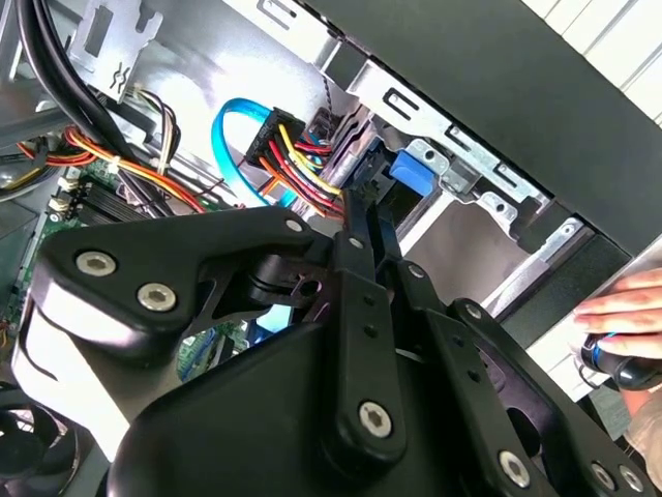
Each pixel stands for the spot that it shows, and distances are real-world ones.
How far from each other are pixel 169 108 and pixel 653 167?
0.248 m

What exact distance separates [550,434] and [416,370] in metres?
0.032

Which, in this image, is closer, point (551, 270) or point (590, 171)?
point (590, 171)

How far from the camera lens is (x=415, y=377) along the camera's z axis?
8.8 cm

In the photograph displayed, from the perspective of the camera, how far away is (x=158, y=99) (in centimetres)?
25.1

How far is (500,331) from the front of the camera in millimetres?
114

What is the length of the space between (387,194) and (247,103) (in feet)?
0.248

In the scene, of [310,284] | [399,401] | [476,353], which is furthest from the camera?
[310,284]

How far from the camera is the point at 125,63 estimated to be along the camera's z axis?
228 mm

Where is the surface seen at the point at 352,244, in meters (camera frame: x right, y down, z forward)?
(0.007, 0.000, 0.123)

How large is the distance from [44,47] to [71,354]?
6.12 inches

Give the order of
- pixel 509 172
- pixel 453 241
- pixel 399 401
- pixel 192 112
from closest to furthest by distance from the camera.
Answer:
pixel 399 401 → pixel 509 172 → pixel 453 241 → pixel 192 112

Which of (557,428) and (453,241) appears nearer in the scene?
(557,428)

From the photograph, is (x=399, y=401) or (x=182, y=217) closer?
(x=399, y=401)

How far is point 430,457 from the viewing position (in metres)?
0.070

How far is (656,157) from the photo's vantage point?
0.436 ft

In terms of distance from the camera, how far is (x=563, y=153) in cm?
13.2

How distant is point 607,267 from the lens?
5.95 inches

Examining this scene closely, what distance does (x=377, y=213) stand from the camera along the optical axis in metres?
0.151

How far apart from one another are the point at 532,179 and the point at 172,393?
13.3 centimetres

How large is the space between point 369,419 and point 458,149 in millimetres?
102

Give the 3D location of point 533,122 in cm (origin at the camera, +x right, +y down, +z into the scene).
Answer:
(6.4, -3.9, 12.8)

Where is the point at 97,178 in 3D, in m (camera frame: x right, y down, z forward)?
(-0.175, -0.051, 0.305)
